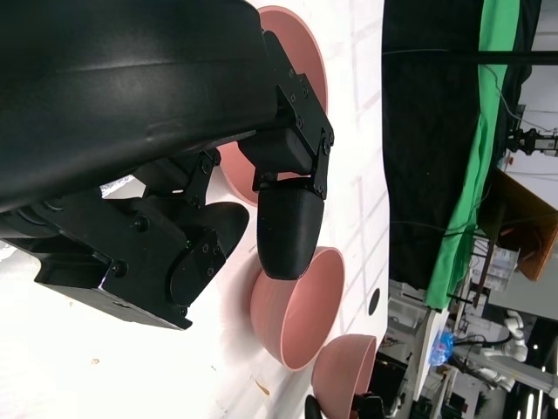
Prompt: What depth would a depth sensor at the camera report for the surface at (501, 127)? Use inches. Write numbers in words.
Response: forty-two inches

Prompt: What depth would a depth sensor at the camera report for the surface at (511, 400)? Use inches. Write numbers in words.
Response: one hundred thirteen inches

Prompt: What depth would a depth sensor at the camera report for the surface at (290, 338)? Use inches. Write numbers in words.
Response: fourteen inches

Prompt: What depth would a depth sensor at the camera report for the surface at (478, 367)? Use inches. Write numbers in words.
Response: one hundred four inches

